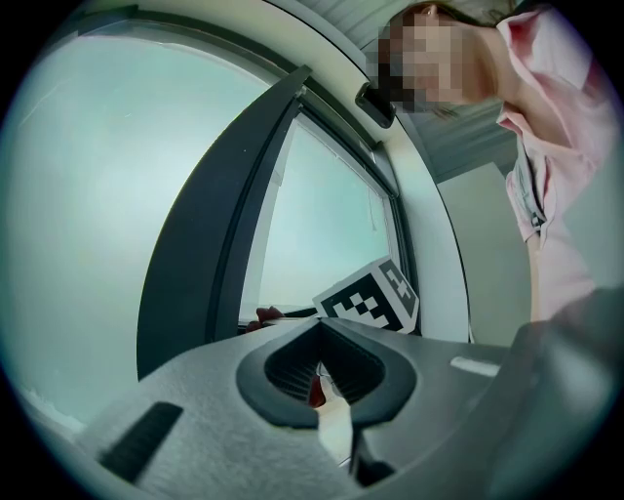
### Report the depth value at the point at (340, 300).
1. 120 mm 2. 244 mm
1. 120 mm

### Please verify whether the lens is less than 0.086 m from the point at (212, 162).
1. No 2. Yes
1. No

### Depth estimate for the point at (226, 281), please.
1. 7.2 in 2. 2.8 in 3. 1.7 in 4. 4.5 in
1. 7.2 in

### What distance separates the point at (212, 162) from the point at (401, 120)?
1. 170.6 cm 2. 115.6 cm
1. 170.6 cm

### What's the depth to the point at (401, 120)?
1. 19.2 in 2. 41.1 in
2. 41.1 in

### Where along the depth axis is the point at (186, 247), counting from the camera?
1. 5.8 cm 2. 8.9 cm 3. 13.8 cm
3. 13.8 cm

